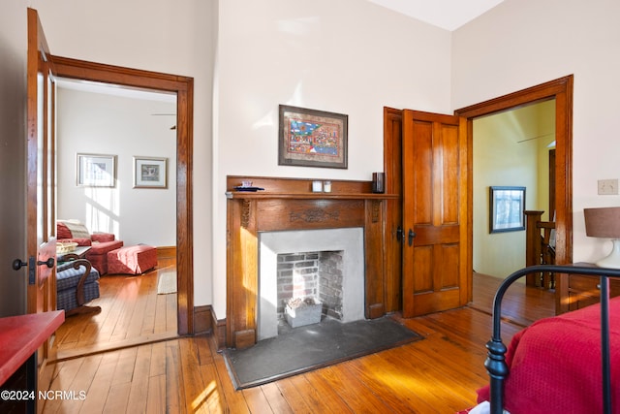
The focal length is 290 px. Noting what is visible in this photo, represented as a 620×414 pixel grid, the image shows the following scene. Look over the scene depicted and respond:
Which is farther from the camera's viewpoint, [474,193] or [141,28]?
[474,193]

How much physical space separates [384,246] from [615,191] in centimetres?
191

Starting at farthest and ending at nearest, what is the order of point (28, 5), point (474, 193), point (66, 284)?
1. point (474, 193)
2. point (66, 284)
3. point (28, 5)

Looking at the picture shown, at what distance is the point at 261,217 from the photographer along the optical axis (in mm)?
2576

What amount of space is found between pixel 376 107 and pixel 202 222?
7.13 feet

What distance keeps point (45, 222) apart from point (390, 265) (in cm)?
301

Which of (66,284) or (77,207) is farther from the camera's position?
(77,207)

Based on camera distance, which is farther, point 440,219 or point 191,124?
point 440,219

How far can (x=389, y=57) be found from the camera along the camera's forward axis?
3297 mm

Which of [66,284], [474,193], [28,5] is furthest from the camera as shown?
[474,193]

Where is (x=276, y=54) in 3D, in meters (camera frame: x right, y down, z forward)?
(-0.31, -1.40, 2.72)

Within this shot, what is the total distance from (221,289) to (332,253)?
1.17 meters

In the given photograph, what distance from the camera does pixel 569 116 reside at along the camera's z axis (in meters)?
2.59

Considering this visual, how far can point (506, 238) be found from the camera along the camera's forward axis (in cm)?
528

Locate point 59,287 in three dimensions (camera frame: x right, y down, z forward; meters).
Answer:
(-2.55, 0.82, 3.01)

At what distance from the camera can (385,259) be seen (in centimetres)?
321

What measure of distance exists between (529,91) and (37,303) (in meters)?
4.23

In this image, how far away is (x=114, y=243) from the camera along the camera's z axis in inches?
202

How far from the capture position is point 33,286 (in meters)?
1.62

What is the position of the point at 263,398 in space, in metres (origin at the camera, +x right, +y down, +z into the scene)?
(-0.30, 1.21, 1.87)

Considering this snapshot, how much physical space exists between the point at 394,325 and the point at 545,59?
9.57ft

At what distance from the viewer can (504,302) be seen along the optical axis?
3.62 meters

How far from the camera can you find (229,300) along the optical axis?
2.44m
